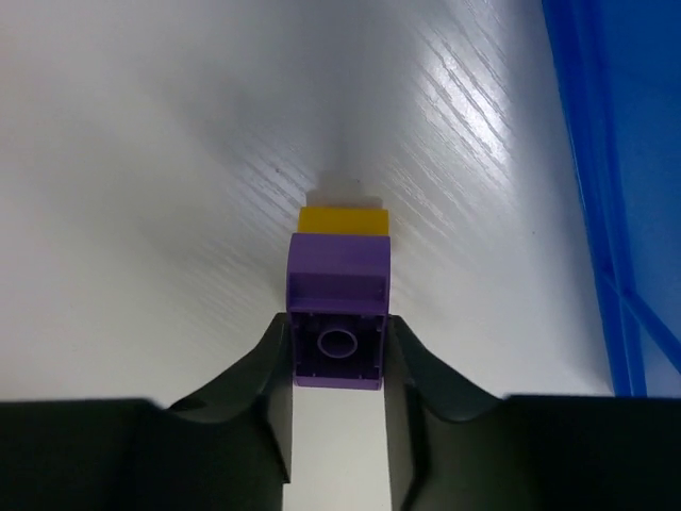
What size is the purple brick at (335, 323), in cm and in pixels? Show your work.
Real size ≈ 5.2 cm
Edge pixels: (333, 386), (340, 235)
Size in pixels = √((340 − 333)² + (386 − 235)²) = 151 px
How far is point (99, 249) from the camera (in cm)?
17.1
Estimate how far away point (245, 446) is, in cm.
5.3
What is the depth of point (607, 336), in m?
0.179
